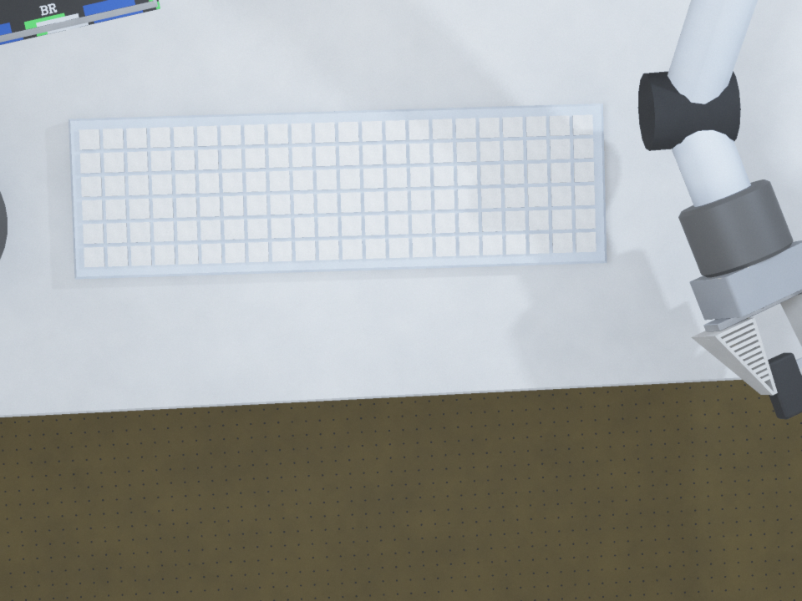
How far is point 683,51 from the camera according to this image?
89.1 centimetres

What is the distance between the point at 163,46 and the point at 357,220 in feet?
0.70

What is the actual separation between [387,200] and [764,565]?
43.98 inches

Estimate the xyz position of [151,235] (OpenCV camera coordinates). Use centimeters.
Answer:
(-20.2, -5.3, 101.8)

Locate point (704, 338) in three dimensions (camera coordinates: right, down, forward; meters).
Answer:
(0.224, 0.028, 0.927)

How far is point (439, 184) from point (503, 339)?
139 mm

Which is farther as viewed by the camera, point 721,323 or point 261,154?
point 261,154

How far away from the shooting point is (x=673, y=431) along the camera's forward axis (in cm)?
185.7

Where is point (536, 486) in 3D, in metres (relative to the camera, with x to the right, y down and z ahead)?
(0.201, 0.275, 1.857)

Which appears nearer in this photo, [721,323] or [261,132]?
[721,323]

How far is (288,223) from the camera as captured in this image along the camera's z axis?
3.334 feet

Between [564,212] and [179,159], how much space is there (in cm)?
31.5

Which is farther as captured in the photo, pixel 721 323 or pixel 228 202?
pixel 228 202

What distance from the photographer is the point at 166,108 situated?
3.374ft

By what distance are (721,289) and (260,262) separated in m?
0.36

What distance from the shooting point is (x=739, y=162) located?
0.92 m

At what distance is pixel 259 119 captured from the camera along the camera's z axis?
1016 mm

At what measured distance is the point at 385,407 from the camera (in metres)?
1.85

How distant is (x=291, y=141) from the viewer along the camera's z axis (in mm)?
1014

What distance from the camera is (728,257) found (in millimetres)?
910

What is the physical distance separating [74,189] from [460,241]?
0.32 meters
